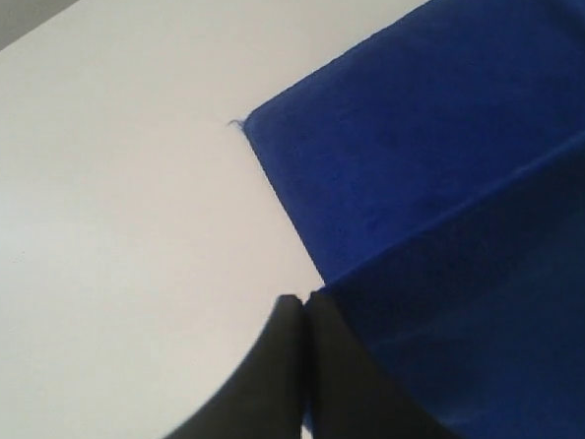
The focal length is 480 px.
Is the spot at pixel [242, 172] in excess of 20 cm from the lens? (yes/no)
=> Yes.
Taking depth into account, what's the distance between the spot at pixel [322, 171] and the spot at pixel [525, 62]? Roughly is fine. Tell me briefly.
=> Roughly 14 cm.
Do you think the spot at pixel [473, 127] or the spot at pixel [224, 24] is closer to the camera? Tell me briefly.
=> The spot at pixel [473, 127].
